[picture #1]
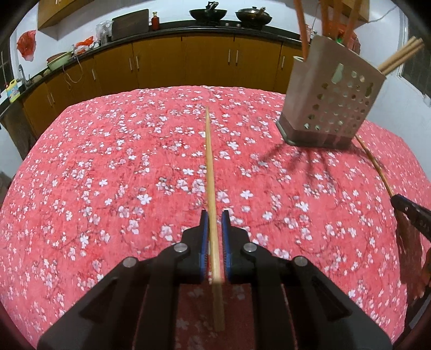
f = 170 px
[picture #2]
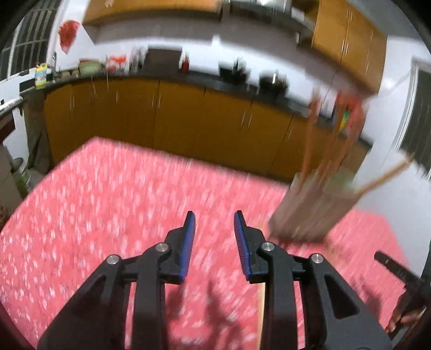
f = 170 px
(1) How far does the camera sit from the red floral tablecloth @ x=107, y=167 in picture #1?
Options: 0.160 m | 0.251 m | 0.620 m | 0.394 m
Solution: 0.160 m
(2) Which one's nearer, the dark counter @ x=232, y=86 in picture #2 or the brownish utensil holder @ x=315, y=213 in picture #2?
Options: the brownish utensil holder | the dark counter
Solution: the brownish utensil holder
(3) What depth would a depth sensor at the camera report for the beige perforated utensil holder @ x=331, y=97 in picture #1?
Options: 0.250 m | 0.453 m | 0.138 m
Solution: 0.138 m
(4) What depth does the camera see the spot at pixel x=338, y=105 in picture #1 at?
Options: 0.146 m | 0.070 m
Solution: 0.146 m
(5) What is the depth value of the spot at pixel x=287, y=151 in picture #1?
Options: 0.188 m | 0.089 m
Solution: 0.188 m
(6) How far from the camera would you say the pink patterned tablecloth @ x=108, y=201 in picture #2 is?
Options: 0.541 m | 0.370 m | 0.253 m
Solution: 0.253 m
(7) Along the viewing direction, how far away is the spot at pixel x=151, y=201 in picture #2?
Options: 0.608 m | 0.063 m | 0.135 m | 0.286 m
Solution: 0.286 m
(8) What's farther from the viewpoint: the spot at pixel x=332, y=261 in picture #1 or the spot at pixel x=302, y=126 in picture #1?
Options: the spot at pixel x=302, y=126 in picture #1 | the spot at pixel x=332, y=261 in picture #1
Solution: the spot at pixel x=302, y=126 in picture #1
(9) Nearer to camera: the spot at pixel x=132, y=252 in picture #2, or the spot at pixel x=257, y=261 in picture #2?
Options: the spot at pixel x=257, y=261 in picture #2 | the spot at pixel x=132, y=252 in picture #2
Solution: the spot at pixel x=257, y=261 in picture #2
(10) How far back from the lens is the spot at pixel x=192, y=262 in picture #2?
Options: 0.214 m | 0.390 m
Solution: 0.214 m
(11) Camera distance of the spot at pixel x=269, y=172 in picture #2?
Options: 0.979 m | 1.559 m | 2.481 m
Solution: 1.559 m
